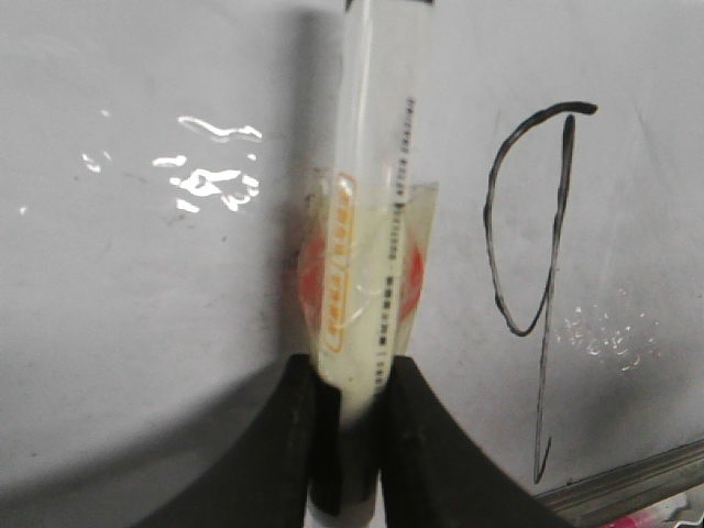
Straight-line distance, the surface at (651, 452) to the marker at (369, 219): 19.7 centimeters.
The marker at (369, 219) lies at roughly 9.8 centimeters from the camera.
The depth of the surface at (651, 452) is 22.5 centimeters.
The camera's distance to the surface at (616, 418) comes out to 20.5 centimeters.
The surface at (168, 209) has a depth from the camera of 10.8 centimeters.
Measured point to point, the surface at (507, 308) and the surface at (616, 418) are 8.2 centimeters apart.
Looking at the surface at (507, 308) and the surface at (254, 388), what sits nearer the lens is the surface at (254, 388).
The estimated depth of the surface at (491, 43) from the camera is 13.6 centimeters.
